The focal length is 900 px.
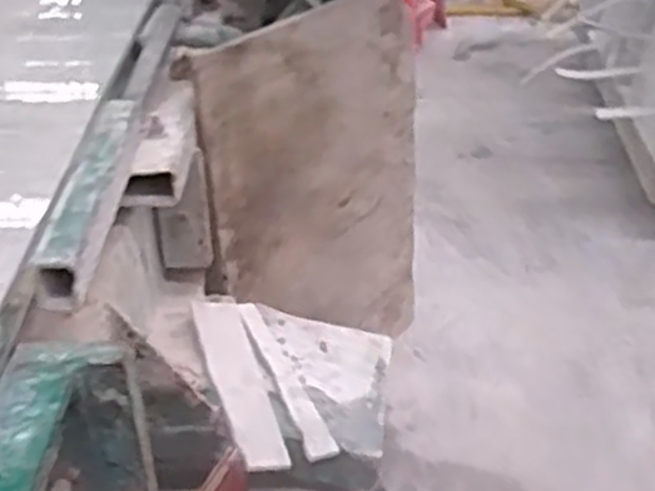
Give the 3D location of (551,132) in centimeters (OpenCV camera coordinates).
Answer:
(61.0, -30.8, 244.8)

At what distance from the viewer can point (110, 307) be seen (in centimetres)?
106.7

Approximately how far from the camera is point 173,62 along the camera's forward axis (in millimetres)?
1353

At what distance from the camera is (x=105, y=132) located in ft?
3.52

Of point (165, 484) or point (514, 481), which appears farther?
point (514, 481)

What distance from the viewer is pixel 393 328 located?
187.1 centimetres

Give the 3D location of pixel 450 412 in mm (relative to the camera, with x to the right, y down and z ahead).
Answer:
(234, 319, 1720)

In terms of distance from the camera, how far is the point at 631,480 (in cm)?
151.6

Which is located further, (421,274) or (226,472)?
(421,274)

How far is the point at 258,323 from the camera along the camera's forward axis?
1.33m

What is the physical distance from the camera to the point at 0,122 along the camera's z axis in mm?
1302

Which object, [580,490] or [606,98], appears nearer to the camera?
[580,490]

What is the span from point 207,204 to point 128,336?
0.29 meters

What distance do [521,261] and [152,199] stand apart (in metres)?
1.25

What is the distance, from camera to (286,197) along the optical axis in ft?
4.81

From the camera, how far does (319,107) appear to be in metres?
1.45

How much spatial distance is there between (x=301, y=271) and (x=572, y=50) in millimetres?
1363

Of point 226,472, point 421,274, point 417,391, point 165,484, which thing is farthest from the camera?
point 421,274

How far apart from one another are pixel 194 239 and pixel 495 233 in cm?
111.1

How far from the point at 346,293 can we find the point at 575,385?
47.5 centimetres

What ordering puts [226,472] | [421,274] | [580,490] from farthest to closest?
[421,274] > [580,490] > [226,472]

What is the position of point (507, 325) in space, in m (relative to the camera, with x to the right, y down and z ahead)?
(0.384, 0.169, 1.918)

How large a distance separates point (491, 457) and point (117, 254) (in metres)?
0.85
